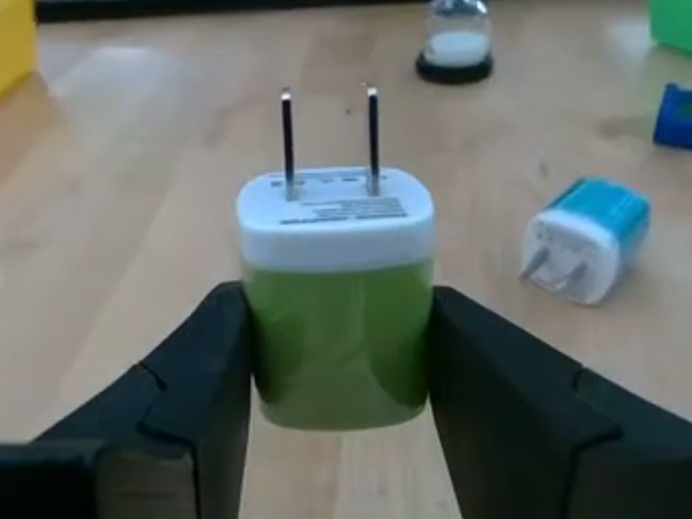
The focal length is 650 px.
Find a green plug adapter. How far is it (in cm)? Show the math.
Location: (339, 219)
Endpoints: (242, 261), (431, 256)
Size in pixels = √((431 − 242)² + (261 − 256)²) = 189 px
True size ≈ 2.7 cm
Distance from the camera = focal length × true size / size in pixels = 650 × 2.7 / 189 = 9.3 cm
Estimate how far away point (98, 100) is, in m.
0.412
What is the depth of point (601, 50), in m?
0.391
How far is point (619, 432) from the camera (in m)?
0.060
